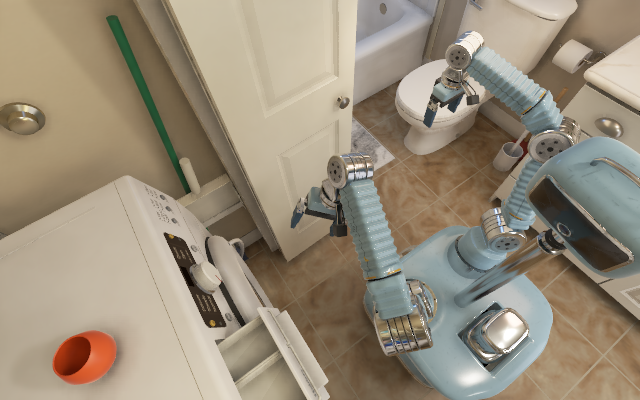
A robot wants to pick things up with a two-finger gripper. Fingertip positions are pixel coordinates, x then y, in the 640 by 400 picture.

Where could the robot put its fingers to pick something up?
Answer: [[74, 387], [96, 327]]

